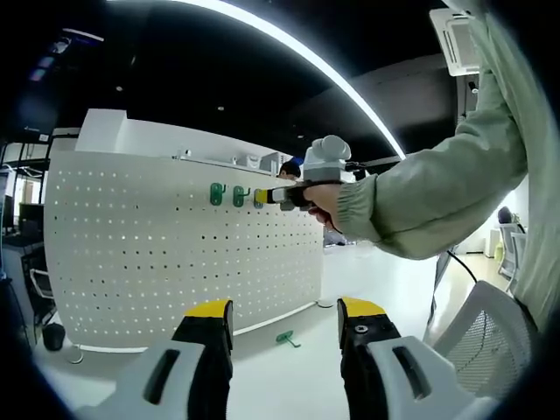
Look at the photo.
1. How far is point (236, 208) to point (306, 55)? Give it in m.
about 1.759 metres
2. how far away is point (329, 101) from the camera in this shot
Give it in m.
about 2.494 metres
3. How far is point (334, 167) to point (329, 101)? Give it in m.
about 2.890 metres
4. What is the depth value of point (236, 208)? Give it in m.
about 0.374 metres
